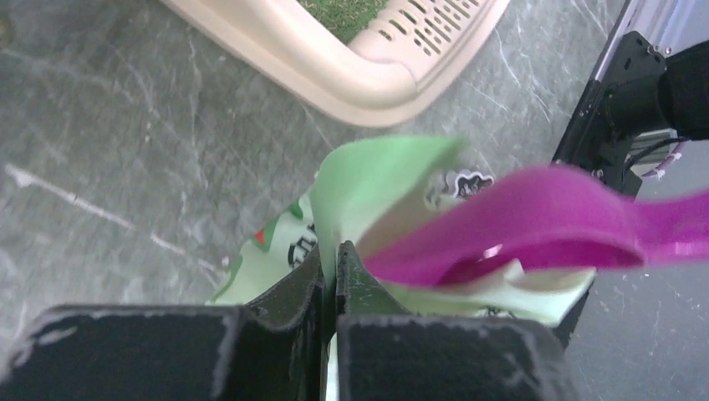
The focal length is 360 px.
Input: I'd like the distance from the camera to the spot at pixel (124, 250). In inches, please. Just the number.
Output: 11.5
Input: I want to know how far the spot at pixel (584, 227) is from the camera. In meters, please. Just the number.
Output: 0.124
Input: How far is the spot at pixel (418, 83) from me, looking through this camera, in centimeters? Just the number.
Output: 26.3
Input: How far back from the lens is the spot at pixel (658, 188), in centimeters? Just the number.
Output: 45.4
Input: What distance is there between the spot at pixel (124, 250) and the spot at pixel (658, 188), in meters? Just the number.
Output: 0.600
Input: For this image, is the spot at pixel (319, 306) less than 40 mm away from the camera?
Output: no
